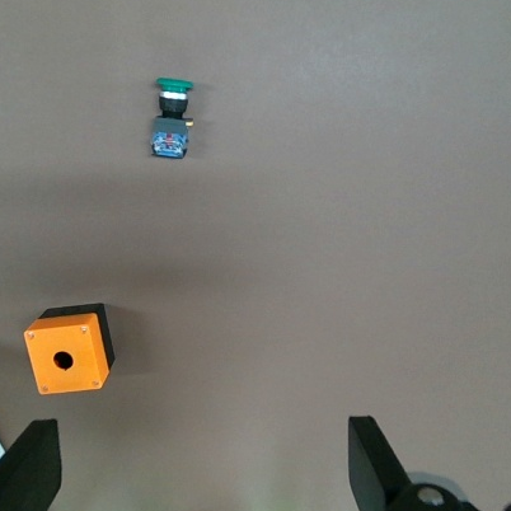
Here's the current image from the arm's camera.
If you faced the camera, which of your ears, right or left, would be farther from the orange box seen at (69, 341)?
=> Left.
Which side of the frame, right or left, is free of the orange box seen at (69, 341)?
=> Right.
